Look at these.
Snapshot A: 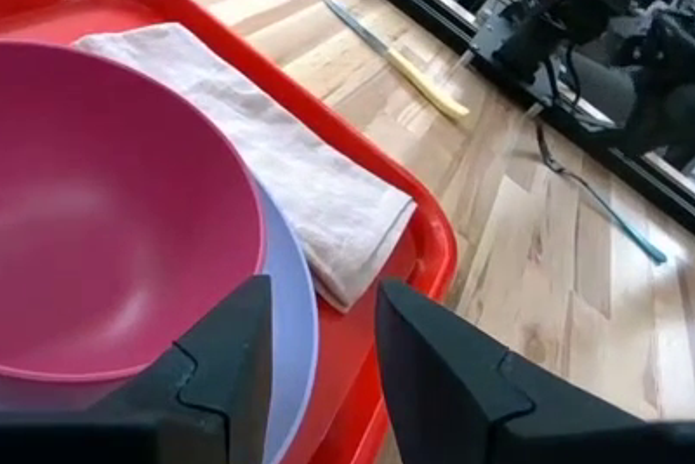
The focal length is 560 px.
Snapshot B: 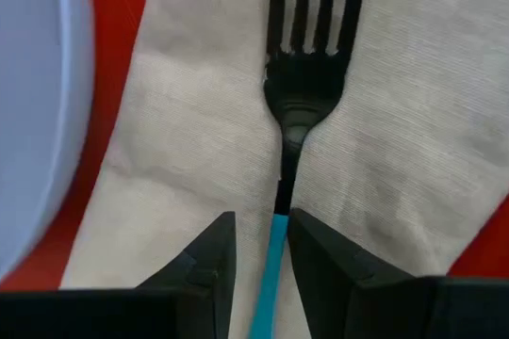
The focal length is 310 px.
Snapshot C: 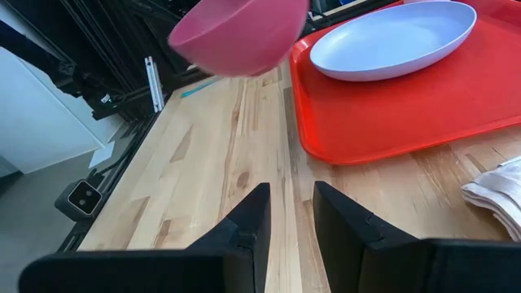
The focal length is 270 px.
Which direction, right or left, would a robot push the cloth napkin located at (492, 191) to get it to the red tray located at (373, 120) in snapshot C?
Left
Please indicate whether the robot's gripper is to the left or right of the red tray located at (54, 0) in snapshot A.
Right
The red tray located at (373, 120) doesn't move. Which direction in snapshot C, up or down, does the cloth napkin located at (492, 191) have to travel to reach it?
Up
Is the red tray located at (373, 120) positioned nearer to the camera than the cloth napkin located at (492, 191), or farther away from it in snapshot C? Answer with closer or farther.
Farther
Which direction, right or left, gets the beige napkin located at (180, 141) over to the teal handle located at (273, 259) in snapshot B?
Right
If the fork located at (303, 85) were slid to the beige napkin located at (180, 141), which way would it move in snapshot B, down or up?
Down
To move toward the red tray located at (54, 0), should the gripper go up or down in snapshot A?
Up
